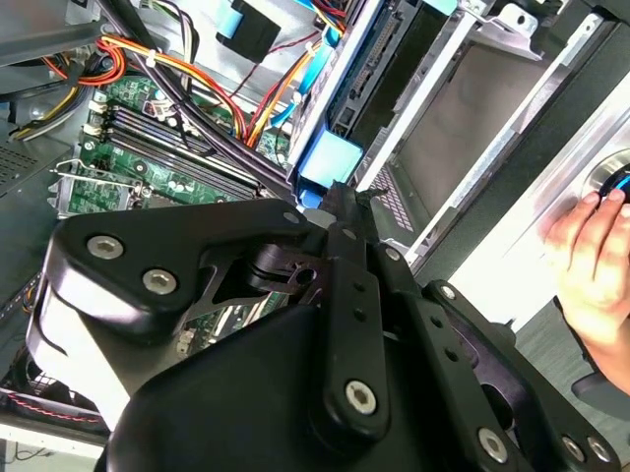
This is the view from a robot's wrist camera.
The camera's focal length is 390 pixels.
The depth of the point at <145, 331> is 2.7 in.
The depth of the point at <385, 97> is 7.1 in.
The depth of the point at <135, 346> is 2.8 in.
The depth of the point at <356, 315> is 3.3 in.
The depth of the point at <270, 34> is 4.9 in.
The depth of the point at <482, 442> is 2.6 in.
